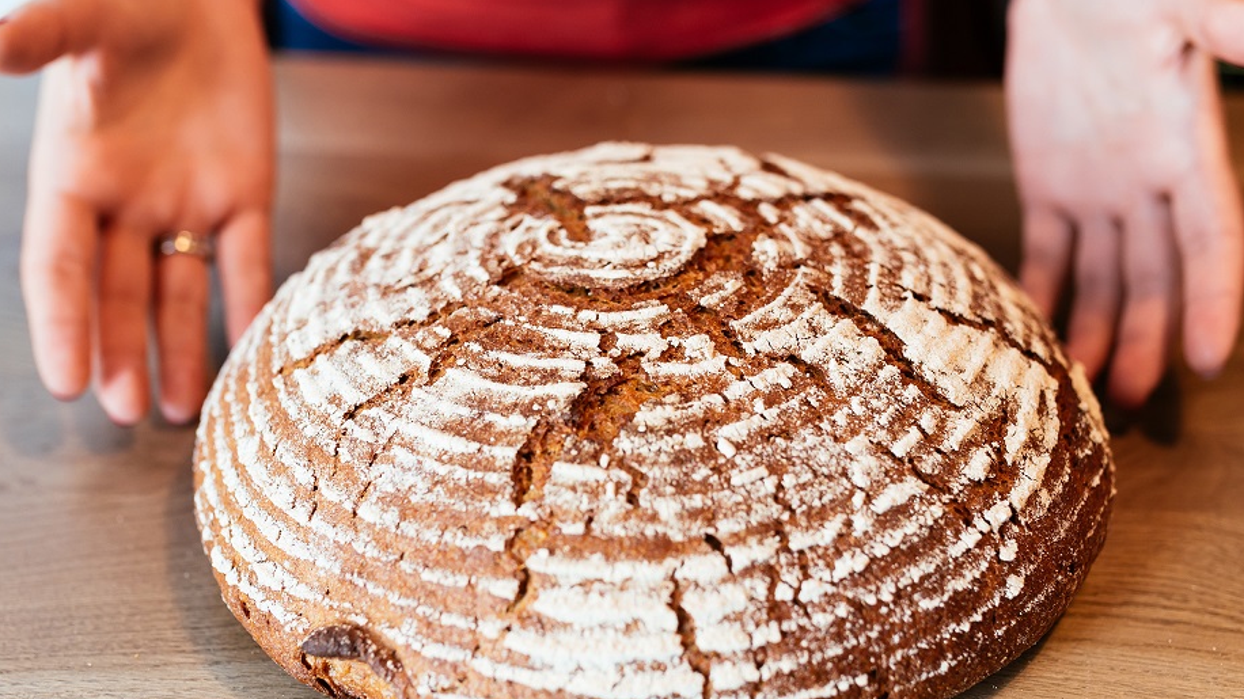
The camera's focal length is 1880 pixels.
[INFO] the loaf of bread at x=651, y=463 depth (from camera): 57.5cm
